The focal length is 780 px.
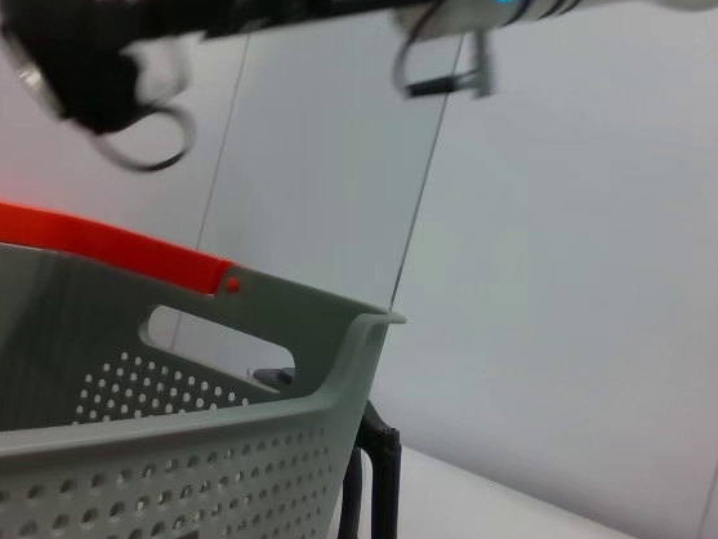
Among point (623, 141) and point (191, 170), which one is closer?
point (191, 170)

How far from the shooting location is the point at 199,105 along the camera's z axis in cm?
58.8

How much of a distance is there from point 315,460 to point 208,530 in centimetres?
7.6

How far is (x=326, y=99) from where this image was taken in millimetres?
733

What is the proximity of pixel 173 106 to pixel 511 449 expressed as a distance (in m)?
0.555

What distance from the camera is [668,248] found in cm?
84.4

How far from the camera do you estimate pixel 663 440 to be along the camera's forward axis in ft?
2.739

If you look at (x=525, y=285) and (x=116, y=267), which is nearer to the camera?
(x=116, y=267)

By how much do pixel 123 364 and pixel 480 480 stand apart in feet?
1.670

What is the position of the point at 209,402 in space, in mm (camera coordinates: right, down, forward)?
(-87, 78, 458)

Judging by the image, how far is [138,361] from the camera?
47.9cm

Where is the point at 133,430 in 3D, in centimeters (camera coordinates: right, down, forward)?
(-6.3, 4.5, 21.9)

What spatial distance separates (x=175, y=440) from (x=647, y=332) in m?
0.710

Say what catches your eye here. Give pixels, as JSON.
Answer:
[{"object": "glass cup", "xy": [145, 97]}]

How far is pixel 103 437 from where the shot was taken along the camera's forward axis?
0.209 meters

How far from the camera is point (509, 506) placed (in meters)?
0.805

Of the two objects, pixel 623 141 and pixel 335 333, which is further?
pixel 623 141

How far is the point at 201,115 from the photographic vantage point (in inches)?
23.38
